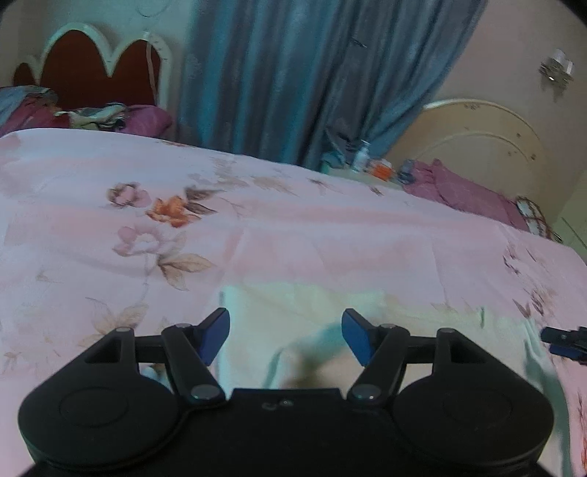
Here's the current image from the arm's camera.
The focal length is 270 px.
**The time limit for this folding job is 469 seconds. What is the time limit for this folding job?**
The time limit is 469 seconds.

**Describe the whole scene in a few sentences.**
A bed with a pale floral sheet fills much of the view, with light-coloured cloths lying on it near a black gripper. Behind it are a blue curtain, two headboards and some pinkish-purple fabric against a plain wall.

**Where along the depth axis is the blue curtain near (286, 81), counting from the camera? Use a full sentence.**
In camera coordinates, the blue curtain near (286, 81) has a depth of 1185 millimetres.

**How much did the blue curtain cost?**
The photo can't tell us what the curtain cost.

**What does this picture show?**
It shows a black two-part gripper over pale cloths on a floral-sheeted bed in a bedroom.

